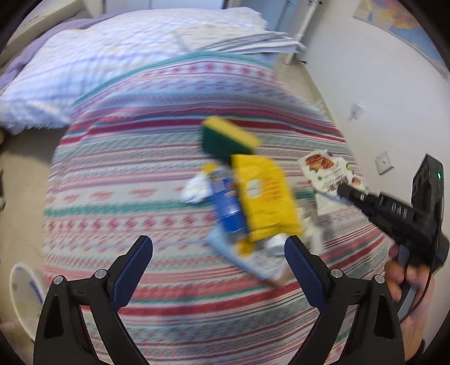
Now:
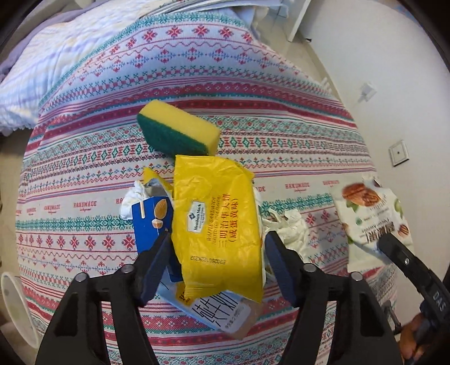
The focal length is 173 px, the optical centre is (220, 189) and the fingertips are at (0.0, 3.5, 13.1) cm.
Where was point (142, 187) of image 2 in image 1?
[206, 176]
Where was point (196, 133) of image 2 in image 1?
[245, 142]
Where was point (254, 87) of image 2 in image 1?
[273, 113]
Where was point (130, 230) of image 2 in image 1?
[190, 211]
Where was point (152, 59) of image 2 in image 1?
[210, 86]
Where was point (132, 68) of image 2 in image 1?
[192, 89]
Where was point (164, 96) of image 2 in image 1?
[208, 114]
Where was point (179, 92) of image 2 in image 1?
[220, 112]
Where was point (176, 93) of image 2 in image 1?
[218, 113]
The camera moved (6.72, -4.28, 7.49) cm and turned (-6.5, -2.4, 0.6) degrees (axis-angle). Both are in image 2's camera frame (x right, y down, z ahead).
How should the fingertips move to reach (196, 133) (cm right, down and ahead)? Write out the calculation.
In image 1: (245, 142)
Lens distortion: small
With the camera's turn undone = (245, 142) rotated by (6.5, 2.4, -0.6) degrees = (253, 119)
Shift in x = 253 − 196 = 57 px
Pixels from centre = 253 − 220 = 33 px
Depth = (focal length × move right − pixels from centre × move ahead) / shift = (173 × 6.72 − 33 × 7.49) / 57 = (1162.56 − 247.17) / 57 = 915.39 / 57 = 16.1 cm
Right of the camera ≈ -2.3 cm
Down from the camera ≈ -5.4 cm
Offset = (right, down, depth) − fingertips = (-2.3, -5.4, 16.1) − (0.0, 3.5, 13.1) = (-2.3, -8.9, 3.0) cm
Between the fingers? no
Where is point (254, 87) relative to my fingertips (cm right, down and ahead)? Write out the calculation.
In image 1: (273, 113)
Lens distortion: too large to triangulate
Depth by eye ≈ 21.7 cm
Right of the camera ≈ 5.0 cm
Down from the camera ≈ -14.8 cm
Offset = (right, down, depth) − fingertips = (5.0, -14.8, 21.7) − (0.0, 3.5, 13.1) = (5.0, -18.3, 8.6) cm
Between the fingers? no
